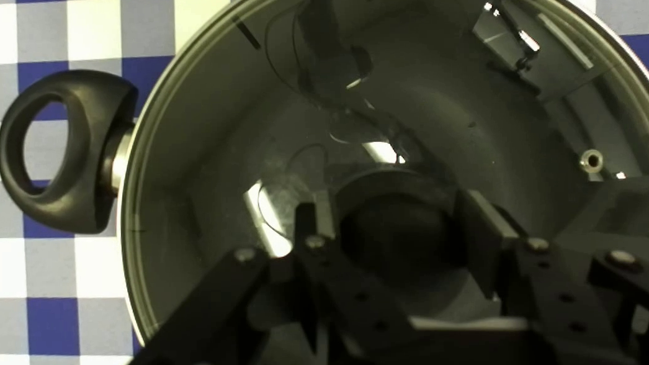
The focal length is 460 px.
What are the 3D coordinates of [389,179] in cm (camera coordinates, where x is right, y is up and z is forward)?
(2.4, 0.1, 17.1)

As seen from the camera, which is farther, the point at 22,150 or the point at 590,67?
the point at 22,150

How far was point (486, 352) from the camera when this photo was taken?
3.64 inches

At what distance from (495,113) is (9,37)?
34.8 cm

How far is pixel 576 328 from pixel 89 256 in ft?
1.105

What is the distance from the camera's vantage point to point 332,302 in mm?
98

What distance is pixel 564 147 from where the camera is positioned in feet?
0.690

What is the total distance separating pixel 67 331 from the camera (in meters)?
0.345

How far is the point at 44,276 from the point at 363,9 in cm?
30.7

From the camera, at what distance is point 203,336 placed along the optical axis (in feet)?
0.297

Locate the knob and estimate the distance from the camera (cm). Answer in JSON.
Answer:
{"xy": [398, 226], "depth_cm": 16.0}

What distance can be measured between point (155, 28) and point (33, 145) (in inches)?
5.08

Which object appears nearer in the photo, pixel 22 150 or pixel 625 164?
pixel 625 164

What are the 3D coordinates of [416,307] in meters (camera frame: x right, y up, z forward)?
(0.031, -0.043, 0.159)

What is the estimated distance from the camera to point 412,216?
160mm

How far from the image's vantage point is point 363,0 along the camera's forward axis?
0.210 metres

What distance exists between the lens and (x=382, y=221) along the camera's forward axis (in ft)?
0.525

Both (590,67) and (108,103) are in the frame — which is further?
(108,103)
